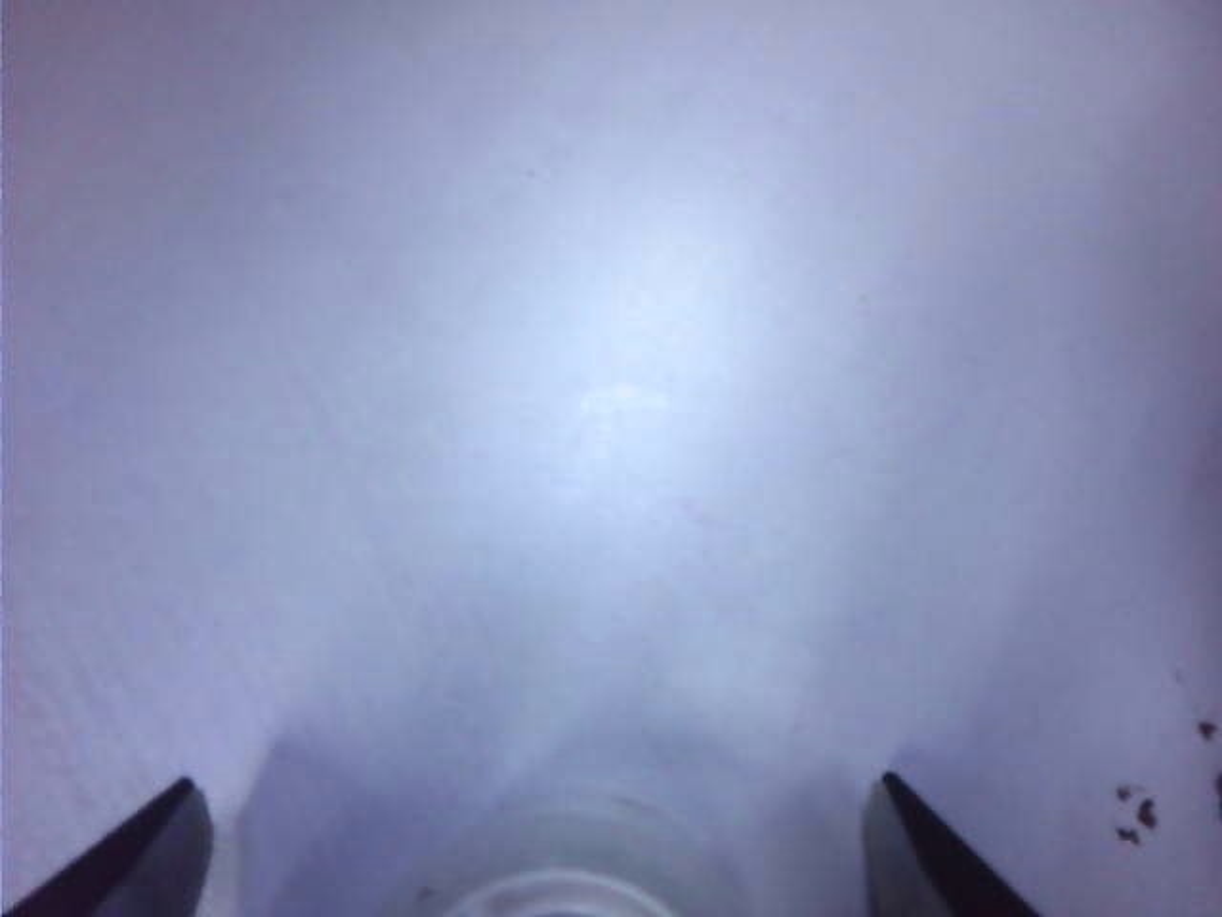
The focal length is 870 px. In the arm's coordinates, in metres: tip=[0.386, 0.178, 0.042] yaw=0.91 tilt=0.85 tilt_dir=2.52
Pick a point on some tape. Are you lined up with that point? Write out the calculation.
Tape: at (556, 885)
Going straight down, the gripper lands at: (554, 786)
Gap right in the picture: about 0.000 m
Gap up in the picture: about -0.011 m
Picture right, in the arm's axes = (cos(yaw), sin(yaw)) = (cos(0.91), sin(0.91)) = (0.614, 0.790)
Picture up, in the arm's axes = (-sin(yaw), cos(yaw)) = (-0.790, 0.614)
Move = gap right * picture right + gap up * picture up = 0.000 * (0.614, 0.790) + (-0.011) * (-0.790, 0.614) = (0.009, -0.007) m
Goal = tip + move = (0.386, 0.178) + (0.009, -0.007) = (0.395, 0.171) m
Distance to move = sqrt(0.009^2 + (-0.007)^2) = 0.011 m
Lined up (within 0.02 m)? 0.011 < 0.02, so yes
